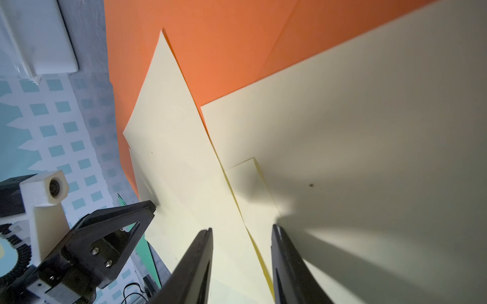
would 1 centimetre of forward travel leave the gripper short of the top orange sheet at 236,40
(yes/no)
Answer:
Yes.
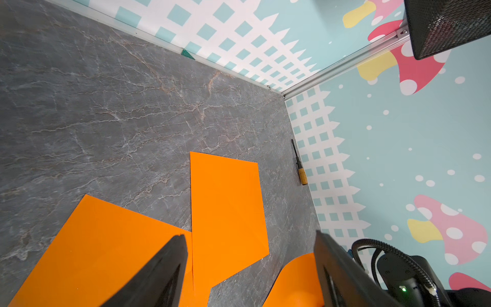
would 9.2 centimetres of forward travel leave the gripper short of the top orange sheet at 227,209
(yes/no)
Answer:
Yes.
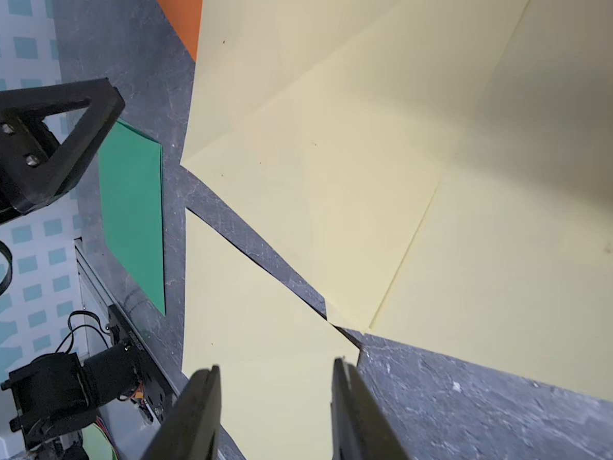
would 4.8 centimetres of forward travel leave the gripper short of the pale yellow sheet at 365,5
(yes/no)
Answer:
Yes.
